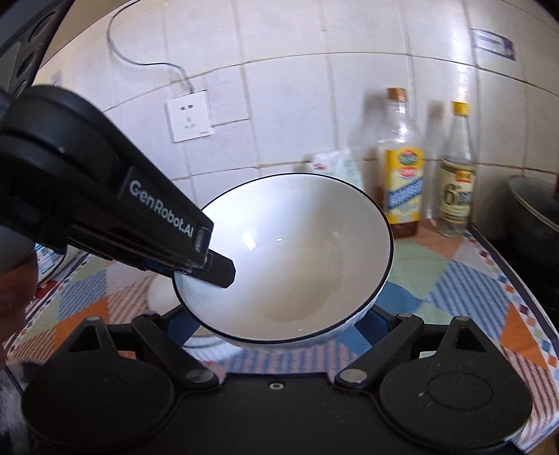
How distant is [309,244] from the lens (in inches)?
6.35

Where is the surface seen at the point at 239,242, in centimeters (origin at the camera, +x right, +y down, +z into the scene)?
(-2.3, 0.0, 16.7)

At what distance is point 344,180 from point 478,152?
31.0 cm

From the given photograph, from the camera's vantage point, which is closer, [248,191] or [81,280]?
[248,191]

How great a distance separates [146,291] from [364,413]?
1.416ft

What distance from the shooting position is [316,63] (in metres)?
0.38

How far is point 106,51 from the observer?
37.8cm

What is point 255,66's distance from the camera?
15.37 inches

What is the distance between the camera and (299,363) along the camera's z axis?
253 millimetres

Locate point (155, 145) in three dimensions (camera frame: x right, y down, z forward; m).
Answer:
(-0.260, -0.209, 0.494)

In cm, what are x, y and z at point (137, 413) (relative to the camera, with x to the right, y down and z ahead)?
(-2.8, 3.5, 3.9)

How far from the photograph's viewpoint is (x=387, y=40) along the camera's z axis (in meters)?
0.33

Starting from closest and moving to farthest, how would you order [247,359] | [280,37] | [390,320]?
1. [390,320]
2. [247,359]
3. [280,37]

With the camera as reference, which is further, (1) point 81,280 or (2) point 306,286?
(1) point 81,280

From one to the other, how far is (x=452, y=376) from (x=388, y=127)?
425 mm

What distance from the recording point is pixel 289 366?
0.25 meters

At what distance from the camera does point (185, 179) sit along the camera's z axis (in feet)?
1.73

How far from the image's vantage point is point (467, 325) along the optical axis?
7.2 centimetres

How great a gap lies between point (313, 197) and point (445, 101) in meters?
0.43

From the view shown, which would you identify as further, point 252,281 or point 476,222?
point 476,222

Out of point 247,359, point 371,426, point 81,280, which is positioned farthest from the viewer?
point 81,280

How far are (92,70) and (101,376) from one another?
696 mm

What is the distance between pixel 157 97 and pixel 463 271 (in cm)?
65.1
